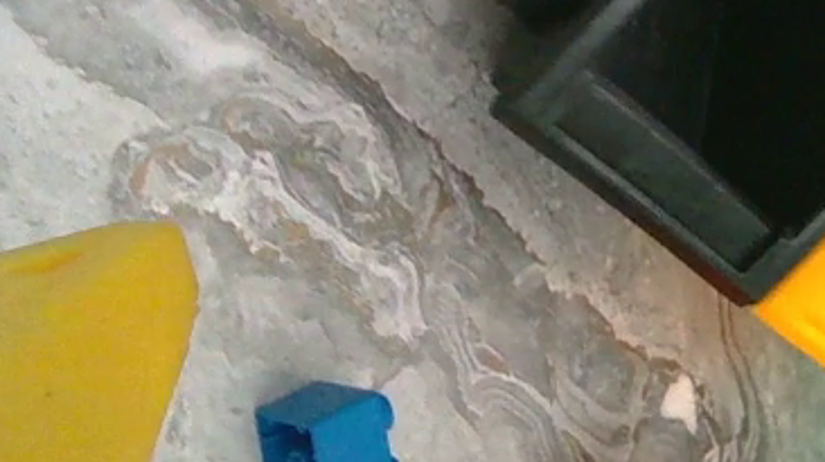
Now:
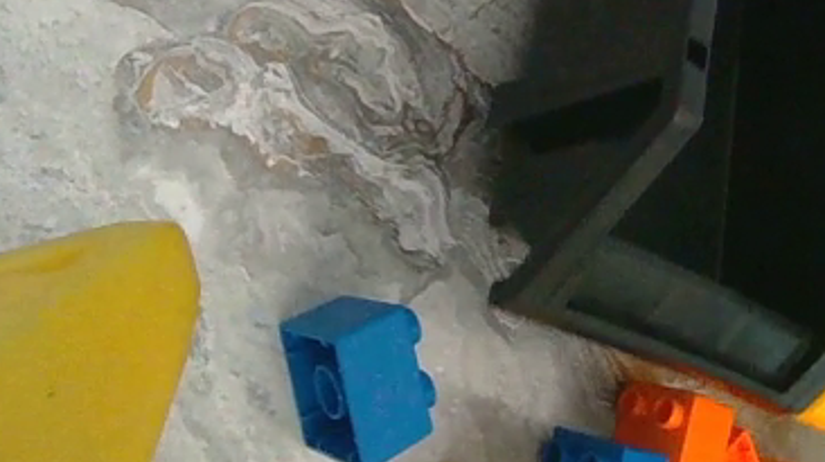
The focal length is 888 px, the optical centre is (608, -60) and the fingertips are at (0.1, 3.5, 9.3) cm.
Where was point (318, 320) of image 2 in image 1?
[294, 406]
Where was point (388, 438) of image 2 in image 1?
out of view
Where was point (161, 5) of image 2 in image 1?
[157, 96]
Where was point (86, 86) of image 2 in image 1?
[84, 174]
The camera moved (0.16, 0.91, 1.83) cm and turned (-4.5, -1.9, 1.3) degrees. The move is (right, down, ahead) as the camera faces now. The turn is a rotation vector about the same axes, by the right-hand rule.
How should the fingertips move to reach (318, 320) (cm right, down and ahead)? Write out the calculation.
Same point in image 1: (294, 406)
Lens distortion: small
Corrected for the turn = (294, 406) rotated by (4.5, 1.9, -1.3) degrees = (347, 322)
Shift in x = 347 - 318 = 29 px
Pixels from centre = 347 - 608 = -261 px
Depth = (focal length * move right - pixels from centre * move ahead) / shift = (888 * 0.16 - (-261) * 1.83) / 29 = (142.08 - (-477.63)) / 29 = 619.71 / 29 = 21.4 cm
Right of the camera ≈ -7.1 cm
Down from the camera ≈ 9.3 cm
From the fingertips = (right, down, depth) - fingertips = (-7.1, 9.3, 21.4) - (0.1, 3.5, 9.3) = (-7.2, 5.8, 12.1) cm
If I closed now, would that point be between the fingertips? no
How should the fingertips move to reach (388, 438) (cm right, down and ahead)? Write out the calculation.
Same point in image 1: out of view, so can't triangulate
Estimated depth ≈ 20.4 cm
Right of the camera ≈ -5.1 cm
Down from the camera ≈ 11.6 cm
From the fingertips = (right, down, depth) - fingertips = (-5.1, 11.6, 20.4) - (0.1, 3.5, 9.3) = (-5.2, 8.1, 11.1) cm
If I closed now, would that point be between the fingertips? no
